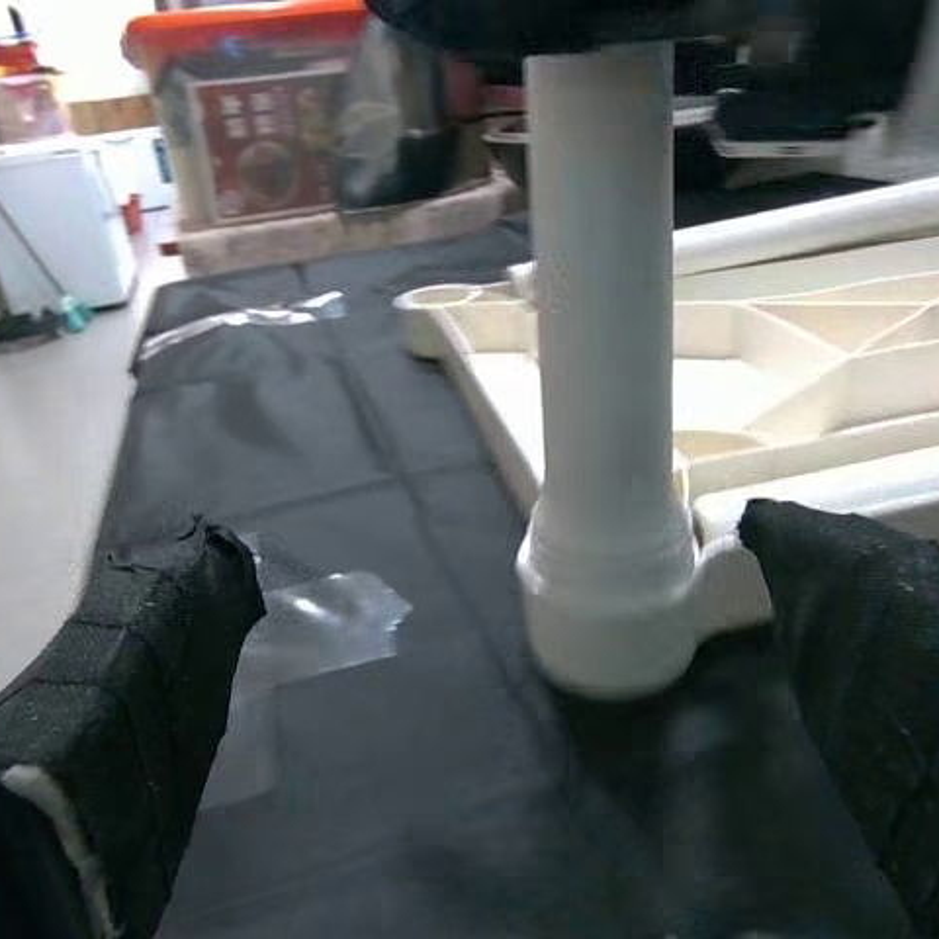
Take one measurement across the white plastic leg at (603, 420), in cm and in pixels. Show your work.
Real size ≈ 16.7 cm
Endpoints: (595, 53), (609, 696)
Apparent size = √((609 - 595)² + (696 - 53)²) = 643 px
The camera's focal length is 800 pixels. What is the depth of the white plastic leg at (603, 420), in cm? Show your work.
Depth = focal length × real size / apparent size = 800 × 16.7 / 643 = 20.8 cm
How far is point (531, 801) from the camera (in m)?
0.213
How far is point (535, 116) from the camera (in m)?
0.175
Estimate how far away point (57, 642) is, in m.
0.075
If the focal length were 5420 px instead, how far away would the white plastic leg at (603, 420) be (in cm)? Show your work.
Depth = focal length × real size / apparent size = 5420 × 16.7 / 643 = 140.8 cm
